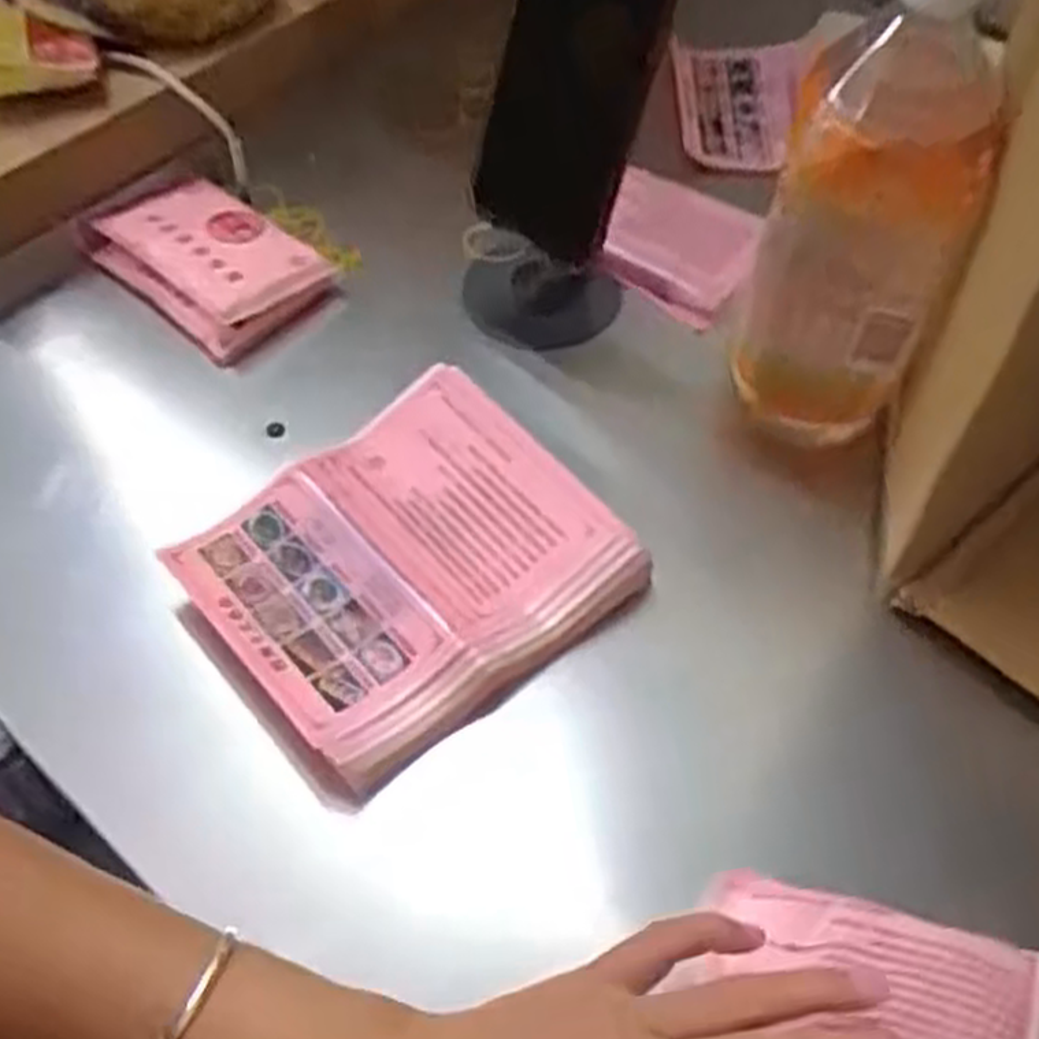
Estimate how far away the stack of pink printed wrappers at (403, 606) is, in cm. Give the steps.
Endpoints: (259, 690), (566, 465)
Real span ≈ 16.8 cm
Span in the image = √((566 - 259)² + (690 - 465)²) = 381 px
Focal length ≈ 1100 px
Distance = focal length × real span / span in the image = 1100 × 16.8 / 381 = 48.5 cm
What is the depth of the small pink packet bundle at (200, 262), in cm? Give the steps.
Endpoints: (93, 223), (337, 280)
Real span ≈ 13.6 cm
Span in the image = √((337 - 93)² + (280 - 223)²) = 251 px
Distance = focal length × real span / span in the image = 1100 × 13.6 / 251 = 59.6 cm
